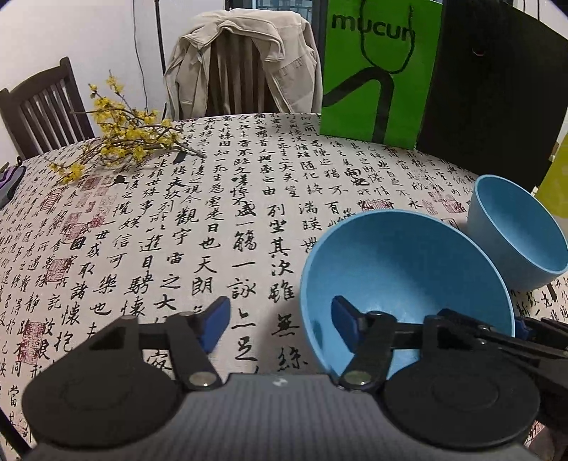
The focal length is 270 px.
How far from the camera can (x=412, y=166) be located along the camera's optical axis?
1.251 ft

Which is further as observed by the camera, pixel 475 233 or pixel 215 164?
pixel 215 164

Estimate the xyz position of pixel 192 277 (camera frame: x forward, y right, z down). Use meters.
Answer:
(0.236, -0.082, 0.038)

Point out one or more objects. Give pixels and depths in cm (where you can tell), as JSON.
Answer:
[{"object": "yellow flowering branch", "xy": [124, 142]}, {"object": "black bag", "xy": [497, 89]}, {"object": "jacket-draped chair", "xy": [241, 53], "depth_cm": 90.1}, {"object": "green paper bag", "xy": [376, 71], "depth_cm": 33.6}]

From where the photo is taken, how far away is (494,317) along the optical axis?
138 mm

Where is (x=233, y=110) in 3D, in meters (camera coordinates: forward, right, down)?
(1.074, -0.215, -0.560)

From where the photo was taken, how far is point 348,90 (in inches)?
14.70

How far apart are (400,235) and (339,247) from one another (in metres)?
0.06

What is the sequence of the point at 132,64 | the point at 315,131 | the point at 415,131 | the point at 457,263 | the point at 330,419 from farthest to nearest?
the point at 132,64 → the point at 315,131 → the point at 415,131 → the point at 457,263 → the point at 330,419

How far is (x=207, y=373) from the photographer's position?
0.199 ft

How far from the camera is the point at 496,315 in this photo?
0.14 m

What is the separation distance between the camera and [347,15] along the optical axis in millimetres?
280

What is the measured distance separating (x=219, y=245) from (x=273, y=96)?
0.95 metres

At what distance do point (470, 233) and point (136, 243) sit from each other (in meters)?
0.36

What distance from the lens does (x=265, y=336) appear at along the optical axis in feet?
0.65

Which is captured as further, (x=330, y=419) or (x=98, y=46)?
(x=98, y=46)

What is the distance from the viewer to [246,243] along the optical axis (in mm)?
266

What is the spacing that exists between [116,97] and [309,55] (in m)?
1.08
